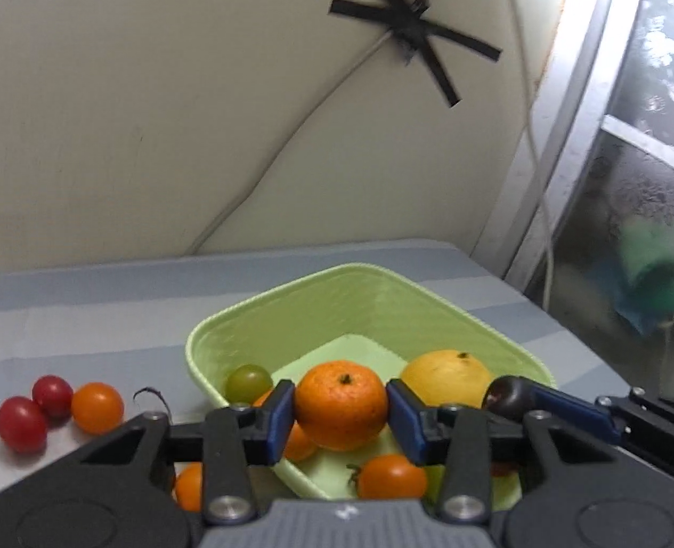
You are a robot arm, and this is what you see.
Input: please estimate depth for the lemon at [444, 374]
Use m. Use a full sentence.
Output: Looking through the camera, the lemon at [444, 374] is about 0.192 m away.
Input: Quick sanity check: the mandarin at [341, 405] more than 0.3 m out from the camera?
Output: No
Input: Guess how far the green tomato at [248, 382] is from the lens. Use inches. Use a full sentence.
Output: The z-distance from the camera to the green tomato at [248, 382] is 7.7 in.
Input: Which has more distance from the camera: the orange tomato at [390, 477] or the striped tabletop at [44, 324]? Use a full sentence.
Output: Of the two, the striped tabletop at [44, 324] and the orange tomato at [390, 477], the farther is the striped tabletop.
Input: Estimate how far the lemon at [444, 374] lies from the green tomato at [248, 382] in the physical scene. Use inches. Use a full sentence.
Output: The green tomato at [248, 382] and the lemon at [444, 374] are 3.9 in apart.
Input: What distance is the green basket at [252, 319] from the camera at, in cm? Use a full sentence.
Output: Looking through the camera, the green basket at [252, 319] is about 21.9 cm away.
